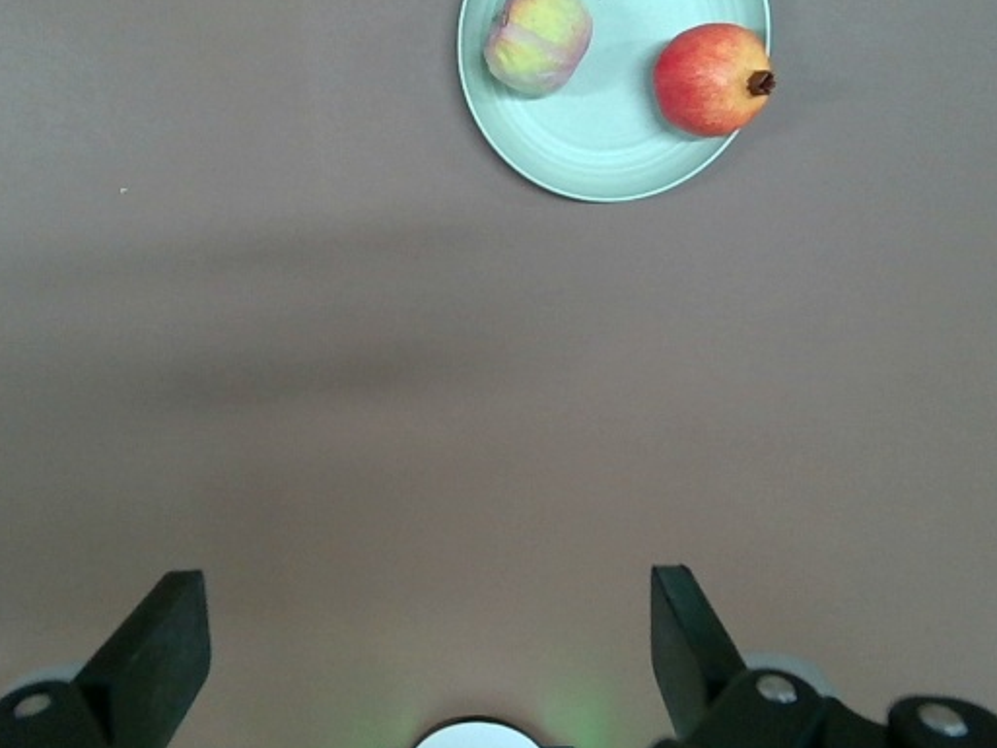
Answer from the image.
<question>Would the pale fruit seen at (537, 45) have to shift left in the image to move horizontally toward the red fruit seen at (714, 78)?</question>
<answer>No</answer>
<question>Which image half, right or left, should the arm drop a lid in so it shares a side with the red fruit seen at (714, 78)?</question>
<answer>Right</answer>
